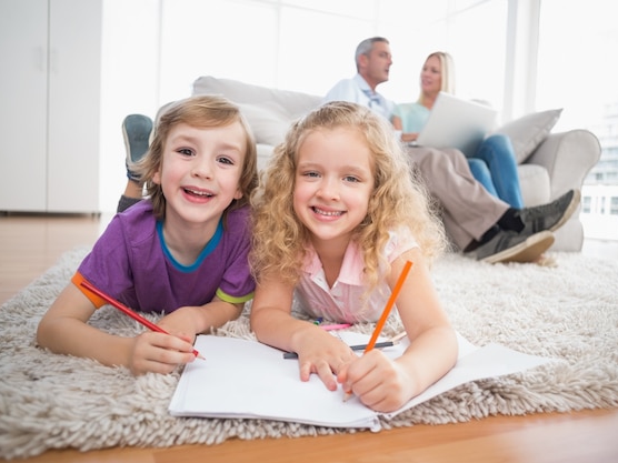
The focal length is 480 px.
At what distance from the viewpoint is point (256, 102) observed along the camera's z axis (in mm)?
2441

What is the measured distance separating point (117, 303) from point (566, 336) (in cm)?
75

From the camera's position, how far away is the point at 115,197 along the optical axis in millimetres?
4375

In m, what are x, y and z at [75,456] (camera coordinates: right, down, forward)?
(-0.22, 0.21, 0.46)

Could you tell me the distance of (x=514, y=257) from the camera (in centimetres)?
174

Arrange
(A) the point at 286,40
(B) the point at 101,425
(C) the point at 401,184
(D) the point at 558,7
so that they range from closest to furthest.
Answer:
(B) the point at 101,425 < (C) the point at 401,184 < (D) the point at 558,7 < (A) the point at 286,40

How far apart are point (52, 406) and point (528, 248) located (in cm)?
158

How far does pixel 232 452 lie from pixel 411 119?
8.42 feet

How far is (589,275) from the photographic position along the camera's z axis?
154 cm

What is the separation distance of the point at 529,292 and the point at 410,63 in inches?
199

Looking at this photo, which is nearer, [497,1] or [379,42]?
[379,42]

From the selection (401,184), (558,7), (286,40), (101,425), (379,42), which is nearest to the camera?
(101,425)

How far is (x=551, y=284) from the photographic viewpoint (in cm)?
137

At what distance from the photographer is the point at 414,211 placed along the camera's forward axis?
0.87 meters

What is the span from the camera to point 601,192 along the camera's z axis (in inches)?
141

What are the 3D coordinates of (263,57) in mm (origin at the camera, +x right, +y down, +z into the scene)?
(-455, -1770, 4922)

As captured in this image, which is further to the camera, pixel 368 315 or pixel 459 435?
pixel 368 315

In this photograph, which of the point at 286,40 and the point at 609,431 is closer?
the point at 609,431

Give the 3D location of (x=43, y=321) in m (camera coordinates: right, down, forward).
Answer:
(-0.39, 0.13, 0.73)

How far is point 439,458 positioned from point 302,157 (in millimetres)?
502

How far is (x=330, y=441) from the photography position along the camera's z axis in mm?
496

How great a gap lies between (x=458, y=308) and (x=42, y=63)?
3.71 meters

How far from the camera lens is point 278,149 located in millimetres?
902
